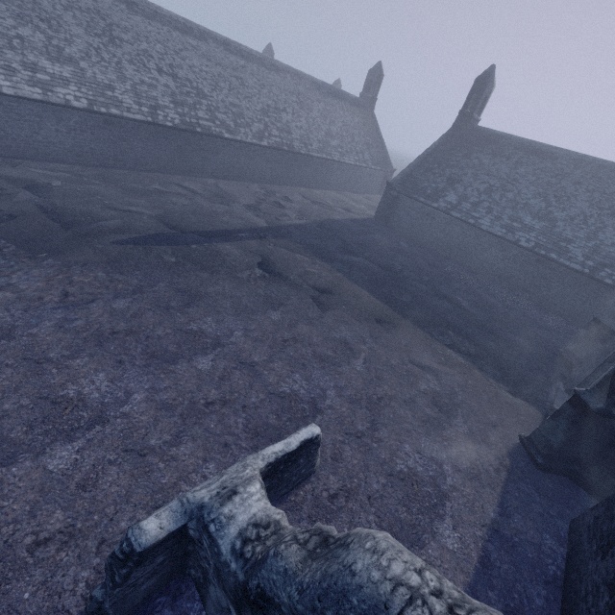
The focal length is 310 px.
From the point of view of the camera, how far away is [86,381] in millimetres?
6699

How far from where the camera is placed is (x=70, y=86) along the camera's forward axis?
1631 centimetres

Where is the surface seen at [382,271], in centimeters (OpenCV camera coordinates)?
(424, -203, 1728)

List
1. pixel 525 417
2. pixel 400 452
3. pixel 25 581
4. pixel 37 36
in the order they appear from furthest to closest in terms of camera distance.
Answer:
pixel 37 36
pixel 525 417
pixel 400 452
pixel 25 581

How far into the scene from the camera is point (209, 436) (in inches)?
254

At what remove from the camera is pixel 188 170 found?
22.2 m

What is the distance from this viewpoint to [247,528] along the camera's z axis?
3602mm

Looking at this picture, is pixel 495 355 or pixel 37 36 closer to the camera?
pixel 495 355

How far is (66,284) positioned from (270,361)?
643 centimetres

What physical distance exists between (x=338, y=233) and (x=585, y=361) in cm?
1430

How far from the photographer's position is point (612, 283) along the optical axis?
696 inches

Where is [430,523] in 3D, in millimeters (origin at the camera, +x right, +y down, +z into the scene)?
(2501, 4404, 6277)

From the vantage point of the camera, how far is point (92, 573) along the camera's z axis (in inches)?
171

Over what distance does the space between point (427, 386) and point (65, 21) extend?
2597 cm

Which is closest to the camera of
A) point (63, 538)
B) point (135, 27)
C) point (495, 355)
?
point (63, 538)

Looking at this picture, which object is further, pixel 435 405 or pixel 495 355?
pixel 495 355

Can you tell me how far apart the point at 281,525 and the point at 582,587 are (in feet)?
19.8

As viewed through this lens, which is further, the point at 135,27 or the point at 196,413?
the point at 135,27

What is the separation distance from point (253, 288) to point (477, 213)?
741 inches

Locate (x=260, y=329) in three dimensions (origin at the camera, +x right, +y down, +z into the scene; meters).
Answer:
(-1.50, 0.70, 9.92)

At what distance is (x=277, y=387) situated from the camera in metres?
8.09

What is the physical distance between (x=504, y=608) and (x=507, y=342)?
36.9ft

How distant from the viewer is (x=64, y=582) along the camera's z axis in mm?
4184
